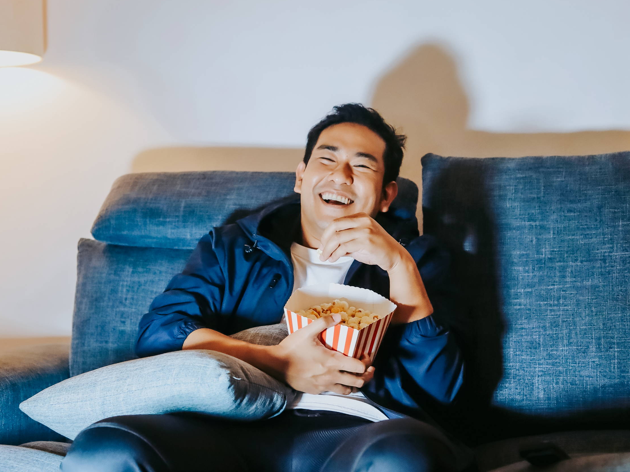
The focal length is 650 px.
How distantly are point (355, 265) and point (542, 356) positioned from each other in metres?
0.47

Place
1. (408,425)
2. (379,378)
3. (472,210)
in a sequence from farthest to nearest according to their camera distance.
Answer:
(472,210), (379,378), (408,425)

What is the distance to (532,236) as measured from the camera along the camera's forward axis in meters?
1.56

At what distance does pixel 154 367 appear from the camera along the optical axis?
3.73 ft

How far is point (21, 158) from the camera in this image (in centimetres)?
226

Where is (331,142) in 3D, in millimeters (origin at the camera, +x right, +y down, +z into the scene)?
(39, -225, 1567)

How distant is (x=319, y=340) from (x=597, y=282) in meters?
0.72

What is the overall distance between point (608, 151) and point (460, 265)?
72cm

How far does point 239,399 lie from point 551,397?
2.55 feet

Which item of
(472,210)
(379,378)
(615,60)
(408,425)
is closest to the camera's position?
(408,425)

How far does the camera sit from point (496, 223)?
159 cm

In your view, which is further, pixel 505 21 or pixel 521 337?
pixel 505 21

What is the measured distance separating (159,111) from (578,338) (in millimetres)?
1445

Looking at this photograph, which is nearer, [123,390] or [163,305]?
[123,390]

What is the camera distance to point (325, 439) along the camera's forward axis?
1.18 metres

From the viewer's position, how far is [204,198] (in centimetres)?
176

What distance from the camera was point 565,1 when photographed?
75.5 inches

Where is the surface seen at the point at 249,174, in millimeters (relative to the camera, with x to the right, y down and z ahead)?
(-184, -173, 1821)

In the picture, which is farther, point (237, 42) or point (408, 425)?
point (237, 42)

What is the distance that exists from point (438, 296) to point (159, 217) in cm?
77

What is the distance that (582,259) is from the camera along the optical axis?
1542 millimetres

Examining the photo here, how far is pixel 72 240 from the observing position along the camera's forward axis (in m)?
2.25

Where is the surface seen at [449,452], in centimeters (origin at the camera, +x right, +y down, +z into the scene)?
(21, 34, 104)
